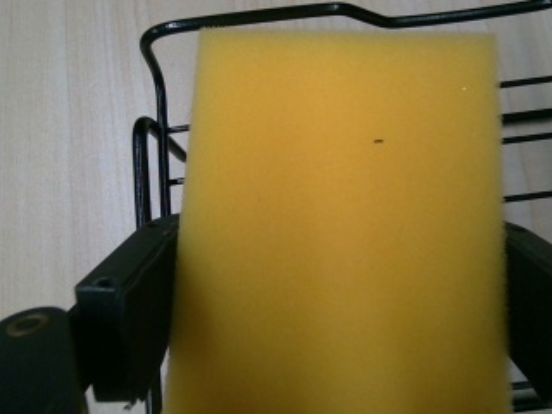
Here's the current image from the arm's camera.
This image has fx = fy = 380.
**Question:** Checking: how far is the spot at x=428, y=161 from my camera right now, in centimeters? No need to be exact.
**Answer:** 8 cm

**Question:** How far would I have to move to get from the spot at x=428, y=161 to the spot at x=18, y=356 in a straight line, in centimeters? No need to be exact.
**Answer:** 8 cm

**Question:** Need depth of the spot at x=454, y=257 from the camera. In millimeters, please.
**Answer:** 75 mm

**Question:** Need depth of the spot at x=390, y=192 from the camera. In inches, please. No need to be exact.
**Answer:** 3 in

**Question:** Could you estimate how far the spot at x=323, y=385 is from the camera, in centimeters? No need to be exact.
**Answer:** 7 cm

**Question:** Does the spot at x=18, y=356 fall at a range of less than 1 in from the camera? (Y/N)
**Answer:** N

